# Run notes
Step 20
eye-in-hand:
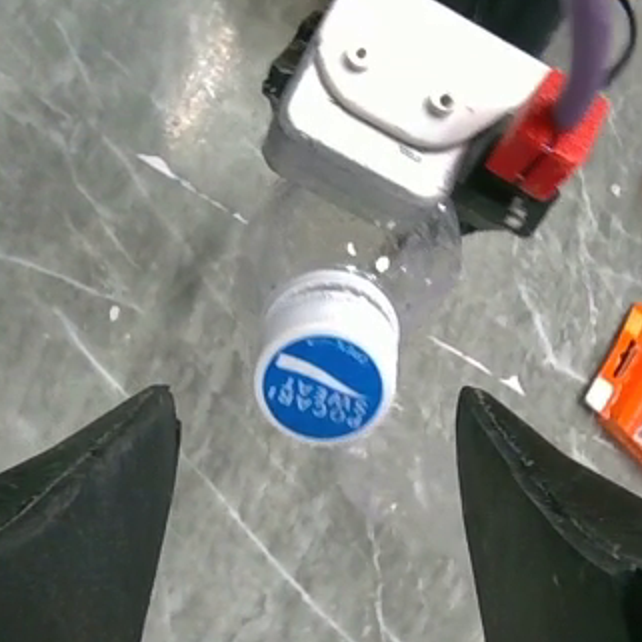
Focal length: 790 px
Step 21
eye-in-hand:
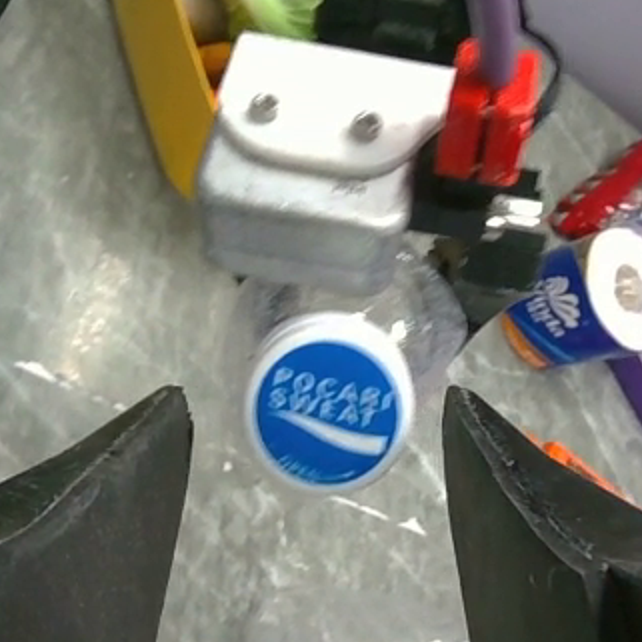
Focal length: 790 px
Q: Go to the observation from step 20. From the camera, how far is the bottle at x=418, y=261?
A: 7.6 inches
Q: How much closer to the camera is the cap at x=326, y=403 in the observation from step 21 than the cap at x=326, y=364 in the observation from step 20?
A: 1.0 inches
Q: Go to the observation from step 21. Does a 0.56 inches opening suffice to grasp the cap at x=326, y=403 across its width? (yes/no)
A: no
